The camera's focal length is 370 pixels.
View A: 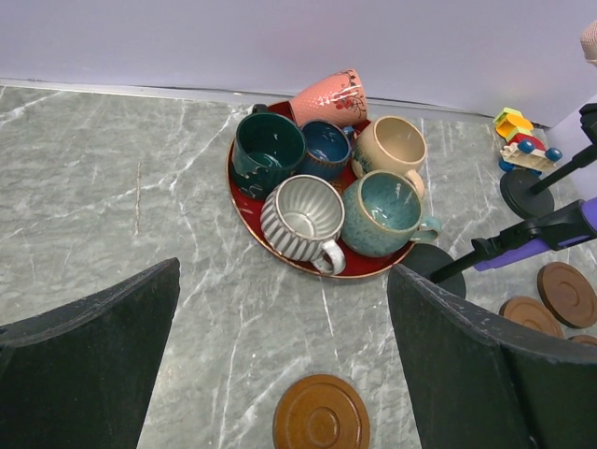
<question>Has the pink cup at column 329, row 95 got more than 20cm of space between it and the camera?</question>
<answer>yes</answer>
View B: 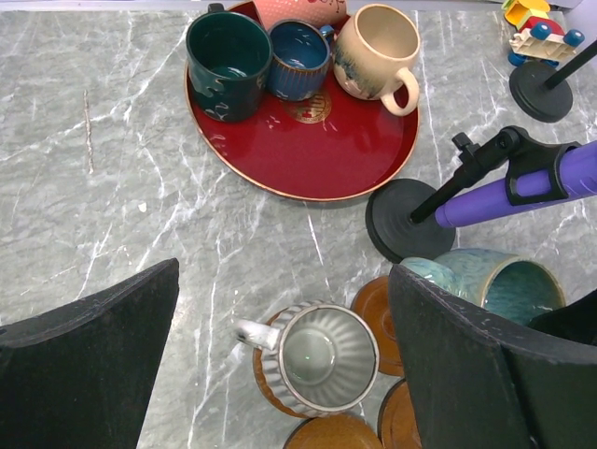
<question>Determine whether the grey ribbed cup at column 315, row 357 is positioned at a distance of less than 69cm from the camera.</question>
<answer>yes</answer>
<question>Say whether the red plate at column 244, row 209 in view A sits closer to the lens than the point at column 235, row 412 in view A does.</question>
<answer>no</answer>
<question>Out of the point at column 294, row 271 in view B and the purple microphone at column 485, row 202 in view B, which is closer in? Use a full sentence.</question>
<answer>Of the two, the point at column 294, row 271 in view B and the purple microphone at column 485, row 202 in view B, the one nearest the camera is the purple microphone at column 485, row 202 in view B.</answer>
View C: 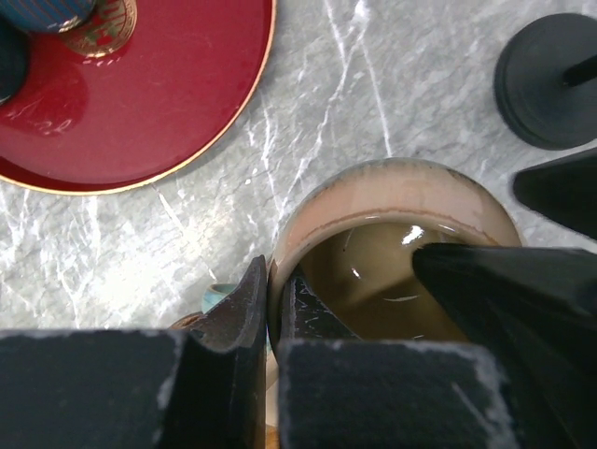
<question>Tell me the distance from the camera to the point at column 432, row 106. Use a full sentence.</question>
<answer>Judging by eye, the point at column 432, row 106 is 31.8cm from the camera.</answer>
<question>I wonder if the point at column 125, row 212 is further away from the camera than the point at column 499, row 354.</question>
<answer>yes</answer>
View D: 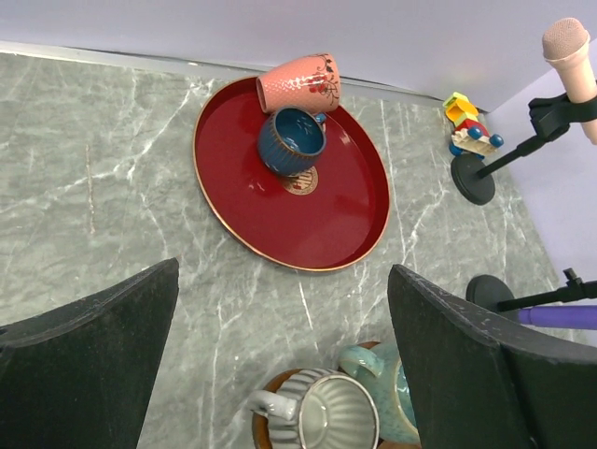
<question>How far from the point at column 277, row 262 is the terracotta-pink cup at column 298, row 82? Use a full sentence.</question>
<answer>Taking depth into account, the terracotta-pink cup at column 298, row 82 and the point at column 277, row 262 are 24.2cm apart.</answer>
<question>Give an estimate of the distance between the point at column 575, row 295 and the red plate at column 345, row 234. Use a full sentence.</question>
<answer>Going straight from the point at column 575, row 295 to the red plate at column 345, row 234 covers 32.5cm.</answer>
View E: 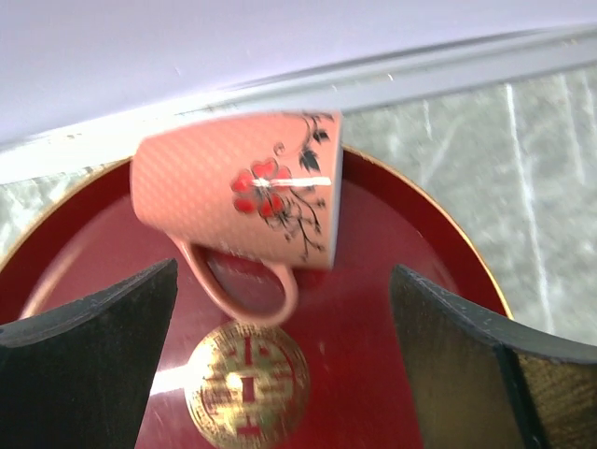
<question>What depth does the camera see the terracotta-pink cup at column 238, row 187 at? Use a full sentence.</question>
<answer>The camera sees the terracotta-pink cup at column 238, row 187 at a depth of 16.1cm.</answer>
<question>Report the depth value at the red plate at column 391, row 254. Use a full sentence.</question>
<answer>The image puts the red plate at column 391, row 254 at a depth of 23.1cm.</answer>
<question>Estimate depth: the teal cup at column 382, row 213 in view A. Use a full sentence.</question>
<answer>The teal cup at column 382, row 213 in view A is at a depth of 52.0cm.</answer>
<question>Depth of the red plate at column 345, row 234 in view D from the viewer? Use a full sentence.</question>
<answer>The range from the camera to the red plate at column 345, row 234 in view D is 52.4cm.</answer>
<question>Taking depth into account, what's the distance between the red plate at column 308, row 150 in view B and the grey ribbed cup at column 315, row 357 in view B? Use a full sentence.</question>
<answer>The direct distance between the red plate at column 308, row 150 in view B and the grey ribbed cup at column 315, row 357 in view B works out to 24.2cm.</answer>
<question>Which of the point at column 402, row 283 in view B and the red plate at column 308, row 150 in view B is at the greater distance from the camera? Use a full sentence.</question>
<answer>Of the pair the point at column 402, row 283 in view B and the red plate at column 308, row 150 in view B, the one farther out is the red plate at column 308, row 150 in view B.</answer>
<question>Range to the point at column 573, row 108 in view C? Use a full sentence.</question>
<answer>The estimated depth of the point at column 573, row 108 in view C from the camera is 30.6cm.</answer>
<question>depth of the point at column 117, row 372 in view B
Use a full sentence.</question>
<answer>From where the picture was taken, the point at column 117, row 372 in view B is about 10.0cm away.</answer>
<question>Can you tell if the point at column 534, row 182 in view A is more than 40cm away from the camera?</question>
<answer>yes</answer>
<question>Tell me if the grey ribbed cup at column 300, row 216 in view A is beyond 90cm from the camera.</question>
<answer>no</answer>
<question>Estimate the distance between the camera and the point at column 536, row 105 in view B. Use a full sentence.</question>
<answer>Judging by eye, the point at column 536, row 105 in view B is 56.5cm from the camera.</answer>
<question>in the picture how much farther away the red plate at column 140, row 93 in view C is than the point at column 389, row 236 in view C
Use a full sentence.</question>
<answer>The depth of the red plate at column 140, row 93 in view C exceeds that of the point at column 389, row 236 in view C by 13.4cm.</answer>
